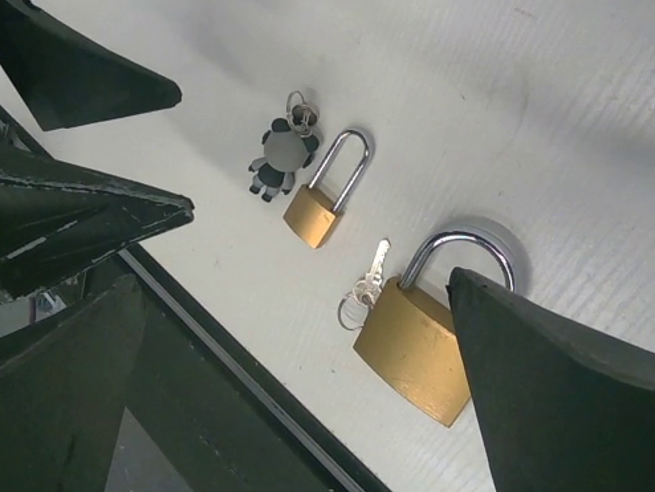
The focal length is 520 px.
left or right of the gripper, the larger padlock seen at column 407, row 342? Reply in plain English. Answer: Horizontally, the larger padlock seen at column 407, row 342 is offset from the gripper to the right.
If the hand keeps moving straight where it points, how far until the fingertips are level with the small padlock seen at column 313, row 216? Reply in plain English. Answer: Along the gripper's pointing direction, the small padlock seen at column 313, row 216 lies ahead of the fingertips by 0.110 metres.
How far does the TCP still need to travel forward to reach the level of the larger padlock seen at column 407, row 342? Reply in plain English. Answer: The forward distance from the fingertips along the gripper's pointing direction to the larger padlock seen at column 407, row 342 is 0.040 metres.
